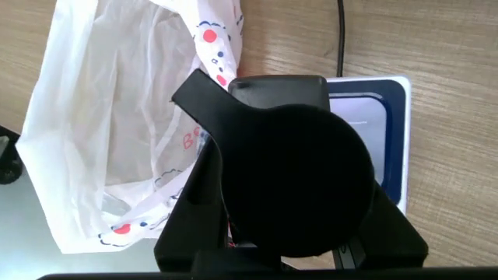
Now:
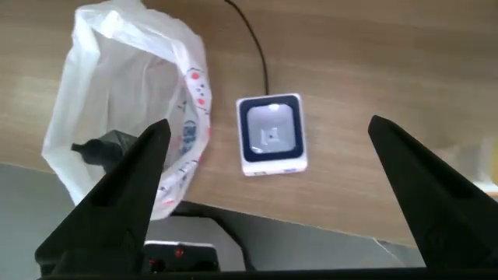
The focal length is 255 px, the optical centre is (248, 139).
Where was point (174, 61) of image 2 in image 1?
[175, 7]
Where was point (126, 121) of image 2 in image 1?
[133, 100]
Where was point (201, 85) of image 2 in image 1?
[220, 53]
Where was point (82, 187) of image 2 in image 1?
[49, 198]
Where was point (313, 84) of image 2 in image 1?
[440, 49]
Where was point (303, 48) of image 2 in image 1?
out of view
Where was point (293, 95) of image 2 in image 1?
[394, 79]
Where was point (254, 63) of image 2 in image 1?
[323, 8]
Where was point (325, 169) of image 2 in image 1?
[437, 219]
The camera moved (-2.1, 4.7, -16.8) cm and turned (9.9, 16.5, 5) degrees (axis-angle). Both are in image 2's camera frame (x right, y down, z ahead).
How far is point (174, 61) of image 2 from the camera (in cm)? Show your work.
In image 1: (175, 7)
Lens distortion: small
Corrected for the turn = (175, 7) rotated by (-9.9, -16.5, -5) degrees = (84, 55)
Parallax in x = 84 - 174 = -90 px
Pixels from centre = 84 - 248 = -164 px
Depth = (focal length * move right - pixels from centre * move ahead) / parallax = (255 * (-2.1) - (-164) * (-16.8)) / (-90) = (-535.5 - 2755.2) / (-90) = -3290.7 / (-90) = 36.6 cm
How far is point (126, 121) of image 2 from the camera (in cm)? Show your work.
In image 1: (133, 100)
Lens distortion: small
Corrected for the turn = (133, 100) rotated by (-9.9, -16.5, -5) degrees = (28, 157)
Parallax in x = 28 - 126 = -98 px
Pixels from centre = 28 - 248 = -220 px
Depth = (focal length * move right - pixels from centre * move ahead) / parallax = (255 * (-2.1) - (-220) * (-16.8)) / (-98) = (-535.5 - 3696) / (-98) = -4231.5 / (-98) = 43.2 cm
